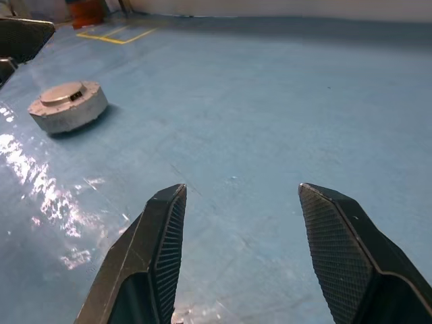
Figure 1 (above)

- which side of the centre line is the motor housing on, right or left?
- left
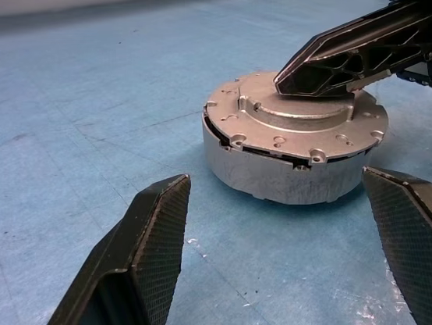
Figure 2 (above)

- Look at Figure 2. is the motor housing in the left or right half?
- right
